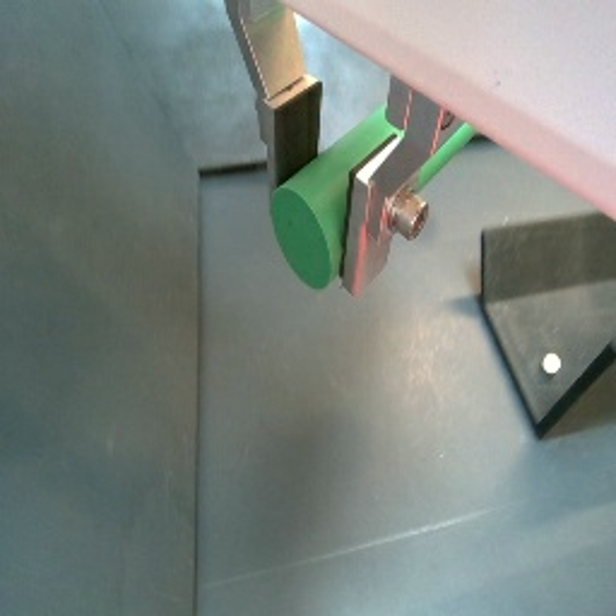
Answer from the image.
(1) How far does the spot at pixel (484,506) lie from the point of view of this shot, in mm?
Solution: The distance between the lens and the spot at pixel (484,506) is 213 mm.
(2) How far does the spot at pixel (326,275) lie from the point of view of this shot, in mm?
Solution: The distance between the lens and the spot at pixel (326,275) is 142 mm.
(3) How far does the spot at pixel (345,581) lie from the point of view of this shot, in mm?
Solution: The distance between the lens and the spot at pixel (345,581) is 194 mm.
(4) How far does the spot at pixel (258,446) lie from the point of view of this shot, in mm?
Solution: The distance between the lens and the spot at pixel (258,446) is 228 mm.
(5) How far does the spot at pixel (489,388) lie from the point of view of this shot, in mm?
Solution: The distance between the lens and the spot at pixel (489,388) is 248 mm.
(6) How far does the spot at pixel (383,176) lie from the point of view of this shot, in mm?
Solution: The distance between the lens and the spot at pixel (383,176) is 110 mm.
